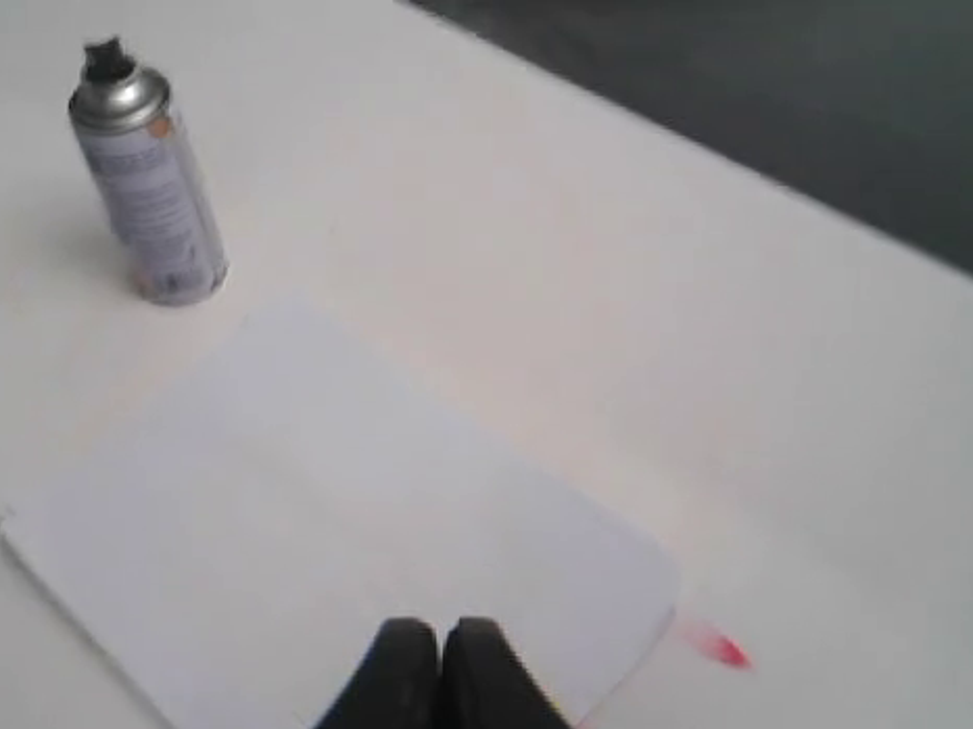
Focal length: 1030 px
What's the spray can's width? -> 2.3 inches
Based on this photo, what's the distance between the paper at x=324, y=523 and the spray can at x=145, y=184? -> 9.1 inches
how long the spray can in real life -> 6.4 inches
